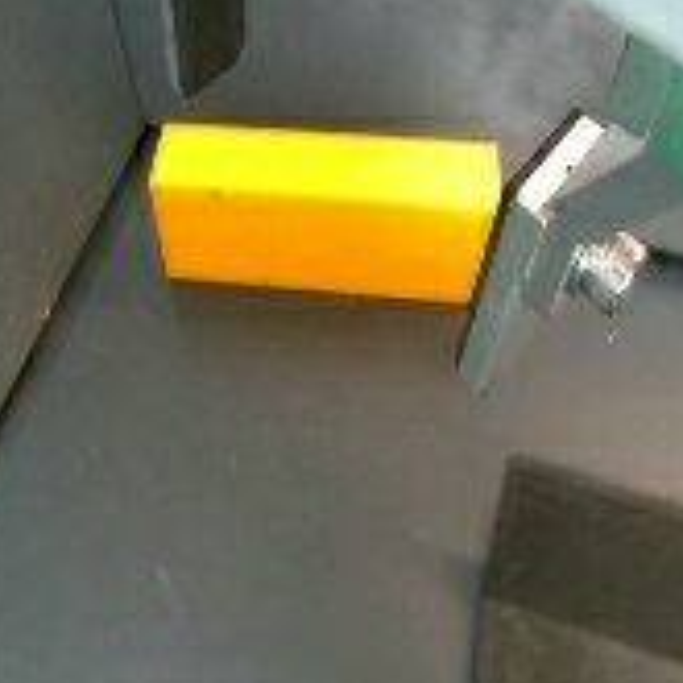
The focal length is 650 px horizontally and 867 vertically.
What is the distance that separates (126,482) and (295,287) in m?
0.102

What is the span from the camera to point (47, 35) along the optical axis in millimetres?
308

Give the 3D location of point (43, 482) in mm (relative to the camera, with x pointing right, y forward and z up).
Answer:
(-123, 259, -44)

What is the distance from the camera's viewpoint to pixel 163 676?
0.747ft

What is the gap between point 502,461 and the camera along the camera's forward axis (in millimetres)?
274

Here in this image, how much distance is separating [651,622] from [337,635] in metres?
0.108

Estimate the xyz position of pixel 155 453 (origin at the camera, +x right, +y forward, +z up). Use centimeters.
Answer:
(-7.8, 26.8, -3.5)

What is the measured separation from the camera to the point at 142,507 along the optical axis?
25.7 cm

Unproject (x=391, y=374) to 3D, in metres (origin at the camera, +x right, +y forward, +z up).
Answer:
(0.021, 0.291, -0.011)

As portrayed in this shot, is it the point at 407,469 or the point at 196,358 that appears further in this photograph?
the point at 196,358

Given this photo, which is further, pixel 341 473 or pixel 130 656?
pixel 341 473

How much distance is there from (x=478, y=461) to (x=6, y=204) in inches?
8.78

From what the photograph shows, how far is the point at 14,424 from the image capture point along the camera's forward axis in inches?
10.64

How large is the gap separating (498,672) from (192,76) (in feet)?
0.581

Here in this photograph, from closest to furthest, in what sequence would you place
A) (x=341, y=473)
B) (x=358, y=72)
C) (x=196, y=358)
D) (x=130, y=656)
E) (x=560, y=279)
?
(x=560, y=279), (x=130, y=656), (x=341, y=473), (x=196, y=358), (x=358, y=72)

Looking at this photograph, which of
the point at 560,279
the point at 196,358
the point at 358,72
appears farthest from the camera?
the point at 358,72

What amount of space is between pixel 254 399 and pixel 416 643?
100mm

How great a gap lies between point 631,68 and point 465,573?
0.579 feet

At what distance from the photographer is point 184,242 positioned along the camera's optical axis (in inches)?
11.50

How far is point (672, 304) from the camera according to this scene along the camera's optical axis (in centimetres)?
31.5

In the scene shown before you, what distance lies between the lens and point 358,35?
0.328 m

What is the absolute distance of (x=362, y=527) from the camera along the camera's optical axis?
257 millimetres
